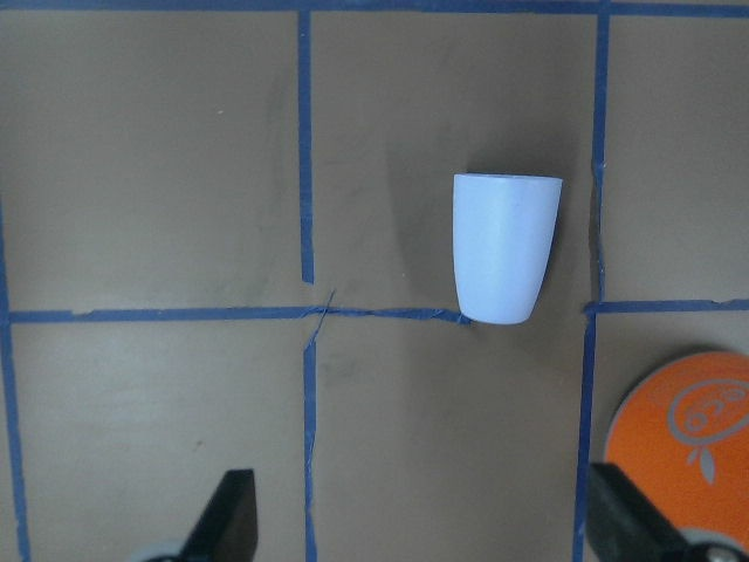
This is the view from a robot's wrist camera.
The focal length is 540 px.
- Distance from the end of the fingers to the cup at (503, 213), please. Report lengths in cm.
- 25.0 cm
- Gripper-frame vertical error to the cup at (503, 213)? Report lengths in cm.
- up: 8.3 cm
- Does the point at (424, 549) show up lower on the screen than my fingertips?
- yes
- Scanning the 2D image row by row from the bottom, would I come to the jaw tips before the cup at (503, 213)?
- yes
